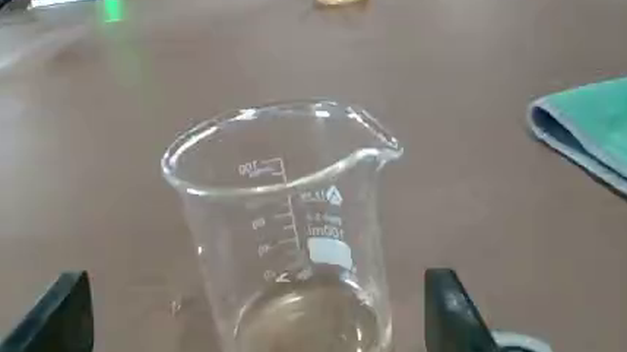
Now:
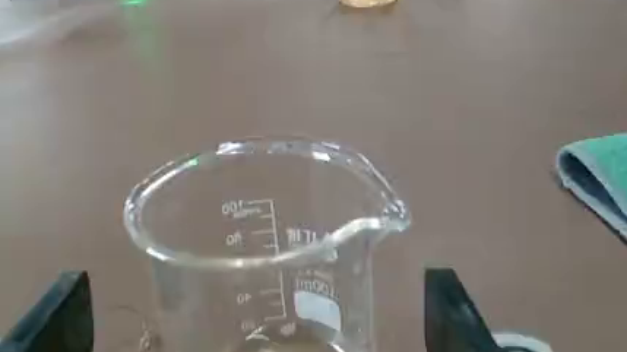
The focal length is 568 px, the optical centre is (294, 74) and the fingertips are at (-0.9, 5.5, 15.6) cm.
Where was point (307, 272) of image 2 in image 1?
[317, 218]
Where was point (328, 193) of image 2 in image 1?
[330, 144]
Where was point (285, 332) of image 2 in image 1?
[303, 276]
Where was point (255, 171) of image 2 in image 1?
[266, 135]
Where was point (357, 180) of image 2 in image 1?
[355, 127]
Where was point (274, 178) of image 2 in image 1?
[282, 140]
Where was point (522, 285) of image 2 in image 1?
[506, 222]
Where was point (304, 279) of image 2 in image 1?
[316, 226]
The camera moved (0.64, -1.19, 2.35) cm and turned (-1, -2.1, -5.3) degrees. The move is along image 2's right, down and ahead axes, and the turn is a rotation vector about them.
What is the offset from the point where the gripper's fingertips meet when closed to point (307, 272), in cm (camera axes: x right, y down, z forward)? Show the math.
Same point in image 1: (317, 218)
Lens distortion: small
With the camera's turn undone = (317, 218) rotated by (1, 2.1, 5.3) degrees = (325, 210)
Shift in y = 210 − 272 = -62 px
Pixels from centre = 210 − 74 = 136 px
Depth = (focal length × move down − pixels from centre × move ahead) / shift = (568 × (-1.19) − 136 × 2.35) / (-62) = (-675.92 − 319.6) / (-62) = -995.52 / (-62) = 16.1 cm
Right of the camera = (x − centre x) × depth / focal length = (307 − 294) × 16.1 / 568 = 0.4 cm
Down from the camera = (y − centre y) × depth / focal length = (272 − 74) × 16.1 / 568 = 5.6 cm
From the fingertips = (right, down, depth) − fingertips = (0.4, 5.6, 16.1) − (-0.9, 5.5, 15.6) = (1.3, 0.1, 0.5) cm
Is that point where the fingertips would close? maybe
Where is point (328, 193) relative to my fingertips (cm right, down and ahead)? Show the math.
Same point in image 1: (330, 144)
Lens distortion: small
With the camera's turn undone = (330, 144) rotated by (1, 2.1, 5.3) degrees = (345, 138)
Shift in y = 138 − 193 = -55 px
Pixels from centre = 138 − 74 = 64 px
Depth = (focal length × move down − pixels from centre × move ahead) / shift = (568 × (-1.19) − 64 × 2.35) / (-55) = (-675.92 − 150.4) / (-55) = -826.32 / (-55) = 15.0 cm
Right of the camera = (x − centre x) × depth / focal length = (328 − 294) × 15.0 / 568 = 0.9 cm
Down from the camera = (y − centre y) × depth / focal length = (193 − 74) × 15.0 / 568 = 3.1 cm
From the fingertips = (right, down, depth) − fingertips = (0.9, 3.1, 15.0) − (-0.9, 5.5, 15.6) = (1.8, -2.4, -0.6) cm
Is that point where the fingertips would close? no
